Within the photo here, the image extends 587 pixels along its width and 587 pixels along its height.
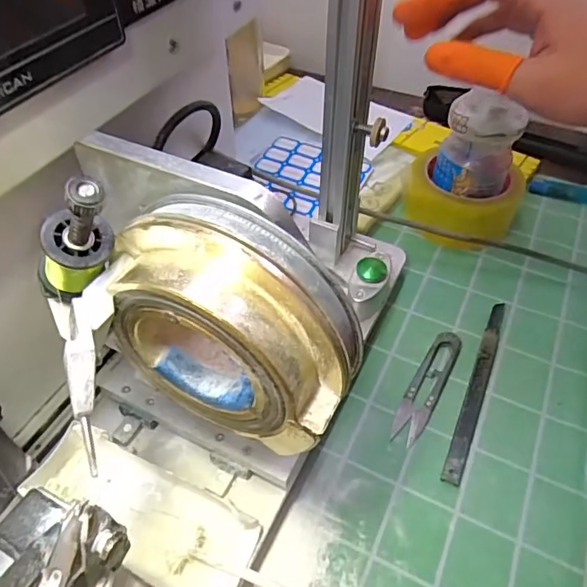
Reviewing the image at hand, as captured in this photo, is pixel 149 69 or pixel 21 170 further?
pixel 149 69

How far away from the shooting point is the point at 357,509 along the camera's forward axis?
0.322 meters

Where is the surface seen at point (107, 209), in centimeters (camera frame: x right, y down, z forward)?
(-9.0, -4.0, 24.5)

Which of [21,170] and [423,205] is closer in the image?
[21,170]

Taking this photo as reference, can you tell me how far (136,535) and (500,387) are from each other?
0.269 metres

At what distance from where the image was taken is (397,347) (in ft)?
1.324

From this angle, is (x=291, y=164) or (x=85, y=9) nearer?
(x=85, y=9)

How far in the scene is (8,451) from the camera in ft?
0.847

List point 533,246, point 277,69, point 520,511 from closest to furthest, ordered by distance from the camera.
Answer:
point 520,511, point 533,246, point 277,69

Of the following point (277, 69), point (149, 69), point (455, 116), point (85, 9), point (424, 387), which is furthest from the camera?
point (277, 69)

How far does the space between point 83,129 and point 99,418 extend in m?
0.188

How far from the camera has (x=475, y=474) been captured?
0.335 metres

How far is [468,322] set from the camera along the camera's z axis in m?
0.418

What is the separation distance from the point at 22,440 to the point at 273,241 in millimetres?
253

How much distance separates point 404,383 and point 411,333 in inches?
1.88

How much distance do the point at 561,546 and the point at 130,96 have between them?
363 mm

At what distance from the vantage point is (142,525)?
0.961 ft

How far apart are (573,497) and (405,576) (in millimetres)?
123

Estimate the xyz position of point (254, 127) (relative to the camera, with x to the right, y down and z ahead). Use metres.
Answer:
(-0.043, -0.182, 0.555)

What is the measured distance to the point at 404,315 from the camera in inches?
16.72

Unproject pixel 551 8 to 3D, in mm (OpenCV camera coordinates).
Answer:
(136, -151, 267)

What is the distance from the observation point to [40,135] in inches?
9.13

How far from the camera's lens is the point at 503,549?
1.001ft
